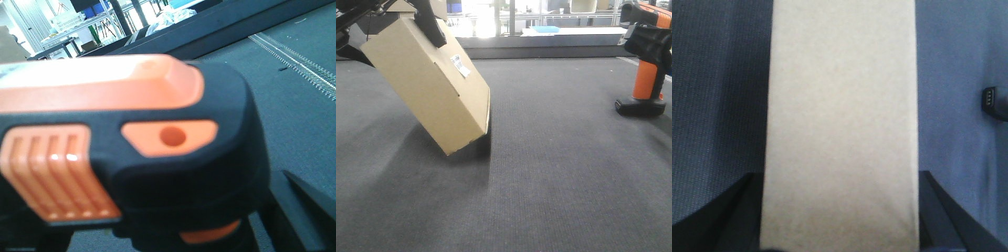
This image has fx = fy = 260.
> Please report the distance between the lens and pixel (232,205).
About 2.5 inches
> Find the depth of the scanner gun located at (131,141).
About 2.3 inches
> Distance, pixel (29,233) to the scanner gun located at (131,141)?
About 1.6 inches
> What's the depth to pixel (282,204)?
About 3.3 inches
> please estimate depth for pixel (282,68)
About 16.1 inches
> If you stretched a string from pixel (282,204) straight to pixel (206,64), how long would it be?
About 2.0 inches
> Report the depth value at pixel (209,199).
About 2.4 inches
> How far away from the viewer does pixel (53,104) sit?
About 2.5 inches
